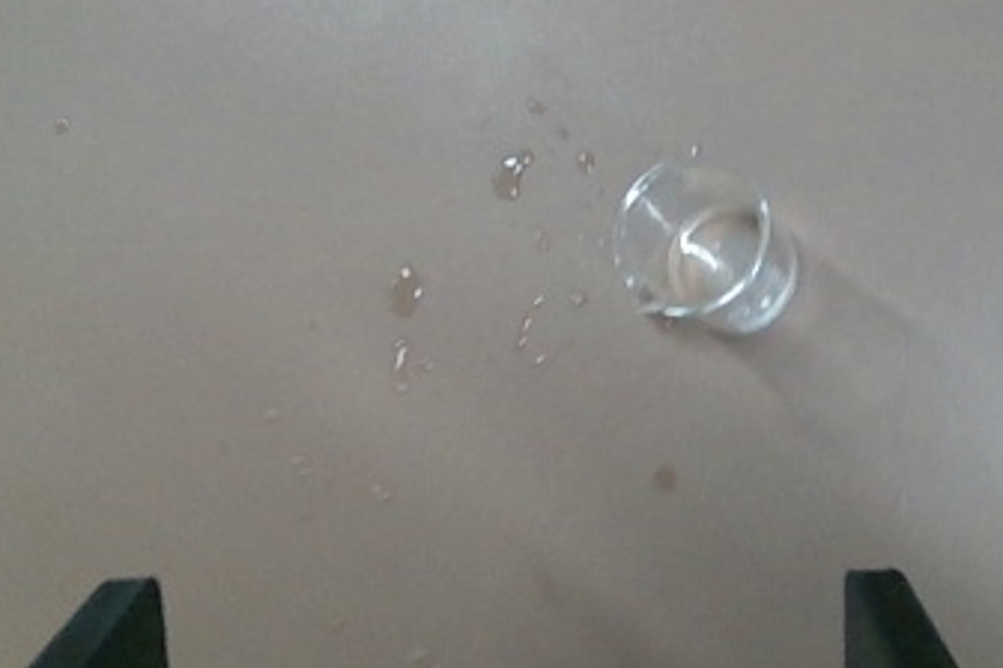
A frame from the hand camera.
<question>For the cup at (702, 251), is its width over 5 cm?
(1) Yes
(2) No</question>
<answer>1</answer>
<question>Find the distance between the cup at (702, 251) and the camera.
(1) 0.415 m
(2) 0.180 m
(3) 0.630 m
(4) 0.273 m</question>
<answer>1</answer>
